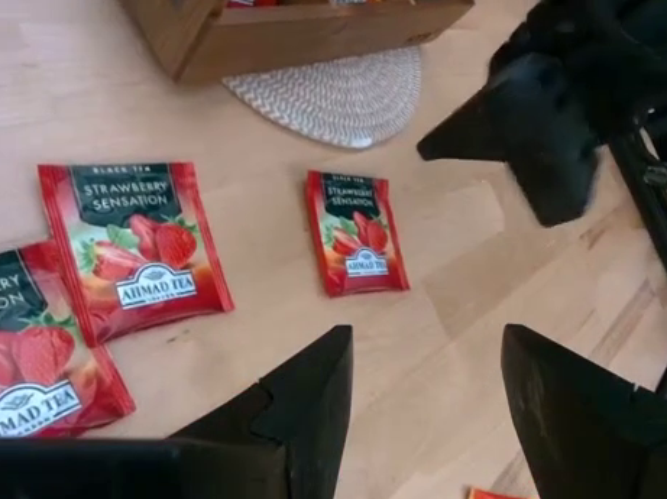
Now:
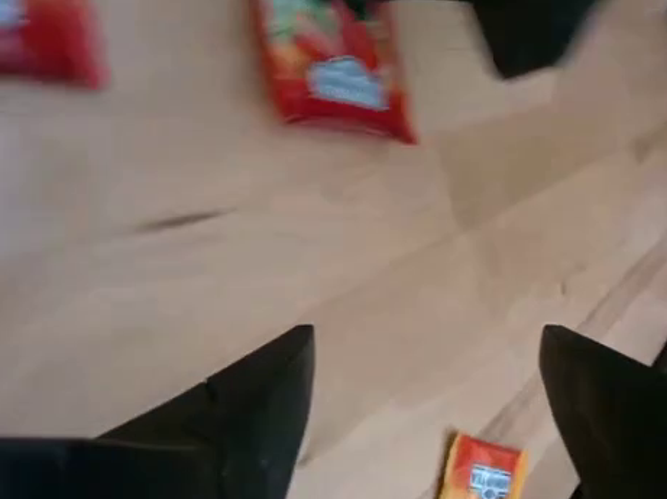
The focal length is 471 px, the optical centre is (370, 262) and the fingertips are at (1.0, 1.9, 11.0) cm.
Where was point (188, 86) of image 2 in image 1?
[280, 291]
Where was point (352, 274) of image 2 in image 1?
[379, 386]
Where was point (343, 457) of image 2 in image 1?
out of view
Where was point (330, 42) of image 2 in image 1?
[354, 241]
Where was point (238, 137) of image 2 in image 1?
[306, 313]
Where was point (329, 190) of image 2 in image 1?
[358, 334]
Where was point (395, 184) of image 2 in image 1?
[399, 319]
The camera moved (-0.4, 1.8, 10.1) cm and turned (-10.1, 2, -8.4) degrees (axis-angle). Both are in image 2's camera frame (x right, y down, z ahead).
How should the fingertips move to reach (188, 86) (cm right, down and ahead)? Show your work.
Match in image 1: (280, 291)
Lens distortion: small
Without the rotation = (280, 291) rotated by (10.1, -2, 8.4) degrees = (265, 193)
Disparity in y = 193 - 86 = 107 px
Pixels from centre = 193 - 262 = -69 px
Depth = (focal length * move down - pixels from centre * move ahead) / disparity = (471 * 1.8 - (-69) * 10.1) / 107 = (847.8 - (-696.9)) / 107 = 1544.7 / 107 = 14.4 cm
Right of the camera = (x - centre x) * depth / focal length = (188 - 370) * 14.4 / 471 = -5.6 cm
Down from the camera = (y - centre y) * depth / focal length = (86 - 262) * 14.4 / 471 = -5.4 cm
From the fingertips = (right, down, depth) - fingertips = (-5.6, -5.4, 14.4) - (1.0, 1.9, 11.0) = (-6.6, -7.3, 3.4) cm
Would closing now pinch that exact spot? no
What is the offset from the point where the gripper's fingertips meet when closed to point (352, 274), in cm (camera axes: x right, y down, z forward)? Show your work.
Match in image 1: (379, 386)
Lens distortion: small, but the shift is too small to rely on once the turn is undone
Depth by eye ~ 17.5 cm
Right of the camera = (x - centre x) * depth / focal length = (352 - 370) * 17.5 / 471 = -0.7 cm
Down from the camera = (y - centre y) * depth / focal length = (274 - 262) * 17.5 / 471 = 0.4 cm
From the fingertips = (right, down, depth) - fingertips = (-0.7, 0.4, 17.5) - (1.0, 1.9, 11.0) = (-1.7, -1.5, 6.5) cm
Would closing now pinch that exact spot? no
